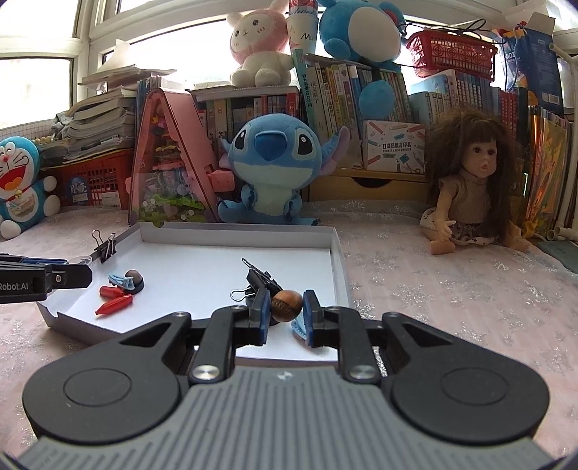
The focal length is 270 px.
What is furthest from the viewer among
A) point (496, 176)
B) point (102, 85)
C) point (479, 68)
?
point (102, 85)

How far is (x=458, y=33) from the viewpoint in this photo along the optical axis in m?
0.391

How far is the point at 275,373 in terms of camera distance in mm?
56

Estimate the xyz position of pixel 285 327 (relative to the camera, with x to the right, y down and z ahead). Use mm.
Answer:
(0, 86, 229)

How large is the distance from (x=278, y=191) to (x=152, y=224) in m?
0.204

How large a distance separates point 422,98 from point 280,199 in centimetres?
35.7

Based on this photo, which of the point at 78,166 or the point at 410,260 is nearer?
the point at 410,260

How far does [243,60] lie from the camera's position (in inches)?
21.23

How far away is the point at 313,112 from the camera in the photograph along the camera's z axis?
0.502m

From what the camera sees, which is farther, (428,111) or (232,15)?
(232,15)

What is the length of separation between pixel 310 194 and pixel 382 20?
1.398ft

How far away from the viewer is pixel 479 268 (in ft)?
0.989

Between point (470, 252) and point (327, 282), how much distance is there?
0.247 metres

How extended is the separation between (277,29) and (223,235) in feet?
1.560

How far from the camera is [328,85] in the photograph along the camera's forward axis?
49.5cm

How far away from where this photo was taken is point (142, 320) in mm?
224

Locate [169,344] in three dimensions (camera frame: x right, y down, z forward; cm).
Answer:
(-3.3, 3.2, 6.6)

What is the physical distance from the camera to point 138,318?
0.227 meters

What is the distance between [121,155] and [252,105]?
0.991 ft

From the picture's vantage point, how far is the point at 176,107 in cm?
38.4

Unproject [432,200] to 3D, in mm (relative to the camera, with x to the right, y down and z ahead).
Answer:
(268, -53, 437)

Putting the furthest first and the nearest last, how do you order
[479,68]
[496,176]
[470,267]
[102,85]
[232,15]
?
[232,15] > [102,85] > [479,68] > [496,176] > [470,267]

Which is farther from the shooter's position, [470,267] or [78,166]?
[78,166]
